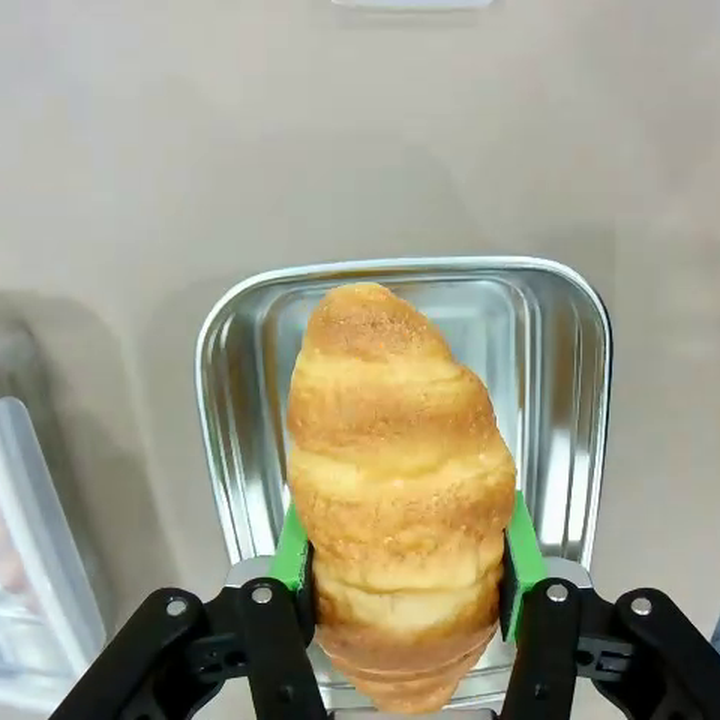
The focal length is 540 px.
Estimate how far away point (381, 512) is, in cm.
10.6
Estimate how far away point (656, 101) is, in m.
0.193
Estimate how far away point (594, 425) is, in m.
0.175
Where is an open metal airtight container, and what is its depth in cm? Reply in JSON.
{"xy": [584, 435], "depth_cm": 18.1}
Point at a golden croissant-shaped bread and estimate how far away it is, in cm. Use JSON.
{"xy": [396, 452], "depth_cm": 10.9}
